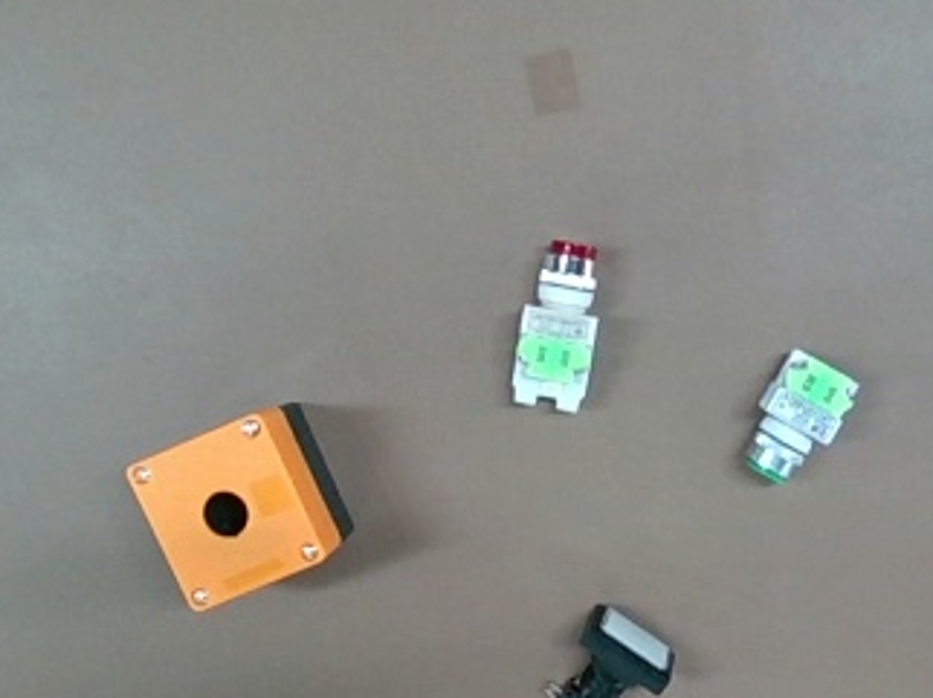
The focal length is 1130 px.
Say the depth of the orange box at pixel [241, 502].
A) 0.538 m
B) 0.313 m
A
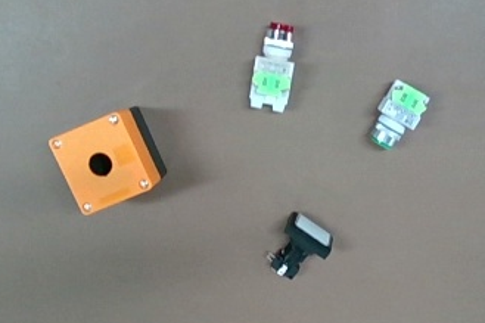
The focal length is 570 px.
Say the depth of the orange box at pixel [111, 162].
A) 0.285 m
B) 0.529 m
B
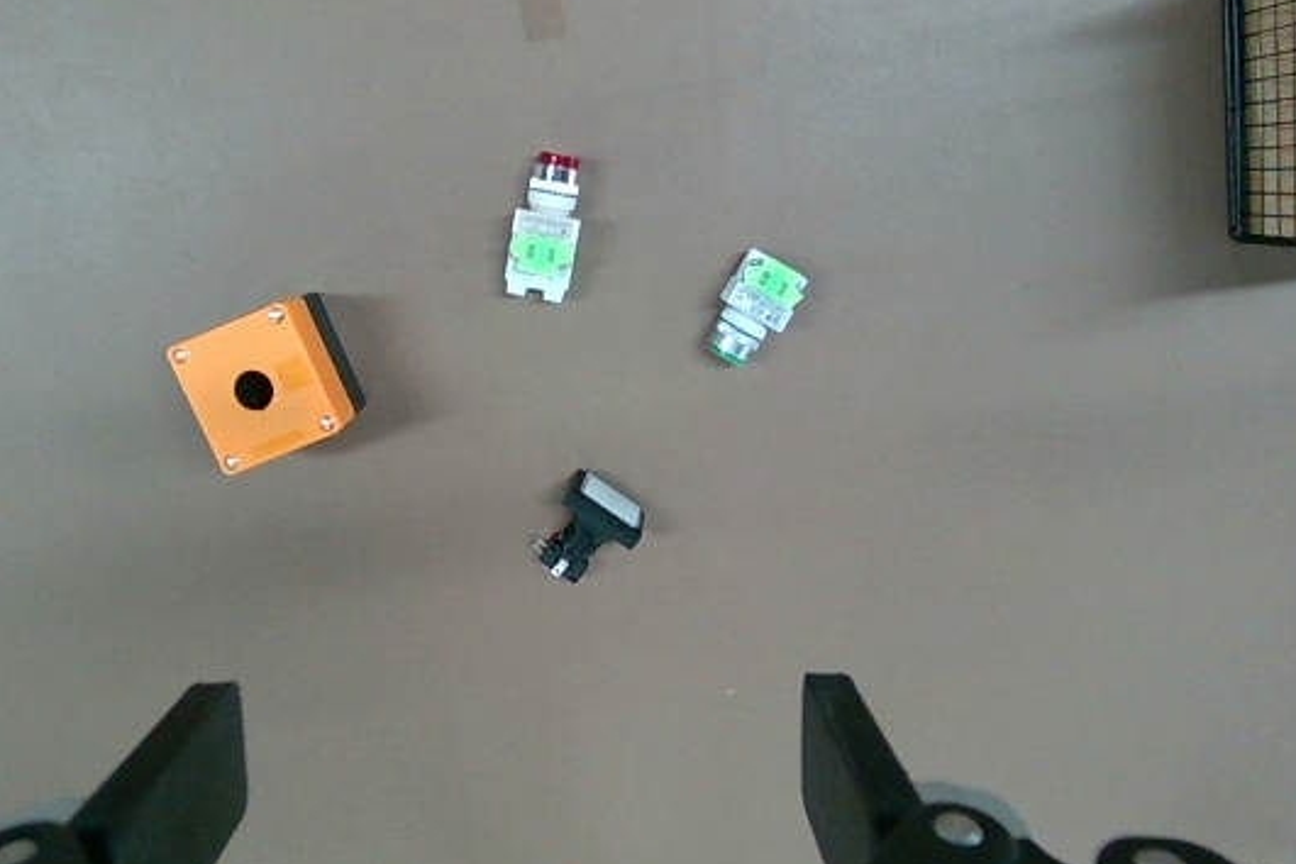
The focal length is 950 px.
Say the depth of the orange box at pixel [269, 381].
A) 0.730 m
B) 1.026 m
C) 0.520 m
C
